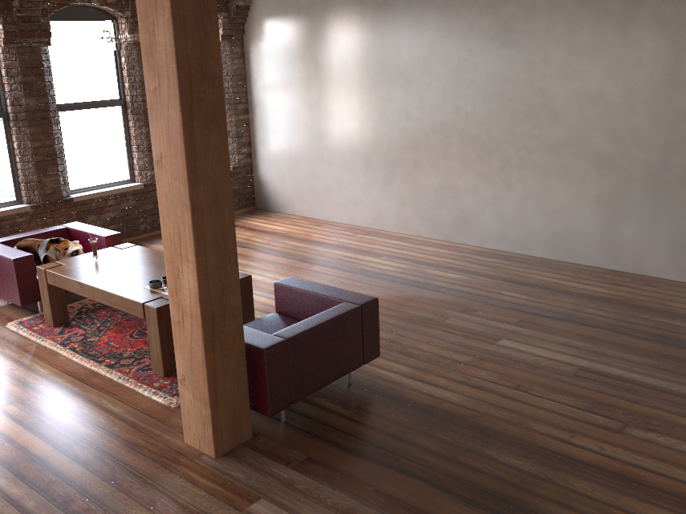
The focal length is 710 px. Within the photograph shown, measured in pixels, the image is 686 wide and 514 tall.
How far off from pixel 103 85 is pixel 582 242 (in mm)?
5849

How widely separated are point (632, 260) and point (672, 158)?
107cm

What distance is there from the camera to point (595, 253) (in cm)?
723

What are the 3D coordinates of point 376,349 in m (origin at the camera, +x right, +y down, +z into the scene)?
(0.24, 0.64, 4.98)

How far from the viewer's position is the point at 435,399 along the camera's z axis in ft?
15.5

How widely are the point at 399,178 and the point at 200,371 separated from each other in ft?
16.8

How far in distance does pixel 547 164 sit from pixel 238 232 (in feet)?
13.0

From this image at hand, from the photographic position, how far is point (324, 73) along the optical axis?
355 inches

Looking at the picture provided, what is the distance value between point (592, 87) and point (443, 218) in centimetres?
230

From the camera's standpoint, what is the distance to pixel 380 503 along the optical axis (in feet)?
12.1

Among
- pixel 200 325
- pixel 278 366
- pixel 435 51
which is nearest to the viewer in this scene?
pixel 200 325

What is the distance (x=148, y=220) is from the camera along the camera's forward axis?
916 cm

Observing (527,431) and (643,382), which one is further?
(643,382)

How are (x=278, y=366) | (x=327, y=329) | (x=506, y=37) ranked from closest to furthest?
(x=278, y=366)
(x=327, y=329)
(x=506, y=37)

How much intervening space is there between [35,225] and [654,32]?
6.71 meters

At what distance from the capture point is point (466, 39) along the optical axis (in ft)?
24.9

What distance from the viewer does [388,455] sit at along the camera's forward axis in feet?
13.5

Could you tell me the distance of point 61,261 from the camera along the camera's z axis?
6221 millimetres

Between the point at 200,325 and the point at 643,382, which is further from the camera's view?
the point at 643,382

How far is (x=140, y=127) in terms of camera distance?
8890mm

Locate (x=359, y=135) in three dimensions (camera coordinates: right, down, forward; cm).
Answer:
(21, -152, 889)

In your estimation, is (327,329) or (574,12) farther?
(574,12)

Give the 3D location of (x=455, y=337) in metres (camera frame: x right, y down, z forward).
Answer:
(0.90, 0.65, 5.67)
